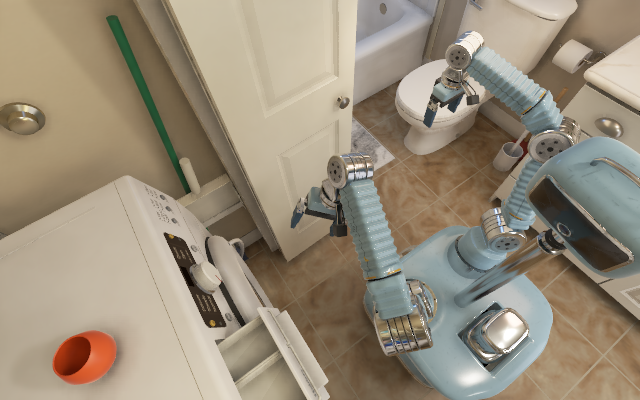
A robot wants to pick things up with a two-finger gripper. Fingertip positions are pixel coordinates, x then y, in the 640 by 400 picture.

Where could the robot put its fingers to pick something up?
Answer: [[74, 387], [96, 327]]

